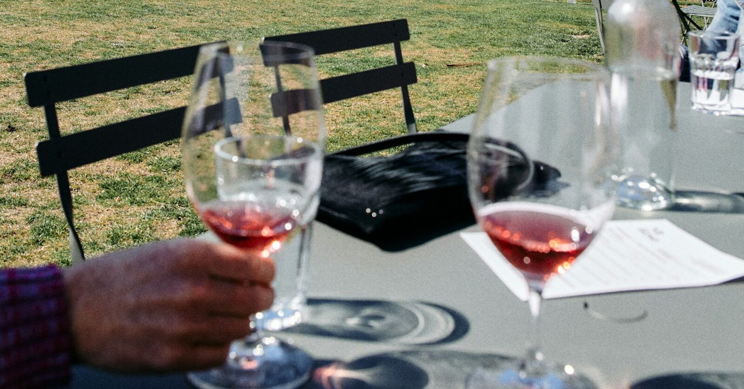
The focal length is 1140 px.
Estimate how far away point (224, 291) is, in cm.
64.9
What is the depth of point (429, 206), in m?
0.910
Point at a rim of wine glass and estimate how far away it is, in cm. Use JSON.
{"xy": [554, 59], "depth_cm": 71.4}
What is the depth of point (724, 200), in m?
1.010
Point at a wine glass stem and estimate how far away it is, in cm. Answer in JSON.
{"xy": [534, 344], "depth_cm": 67.9}
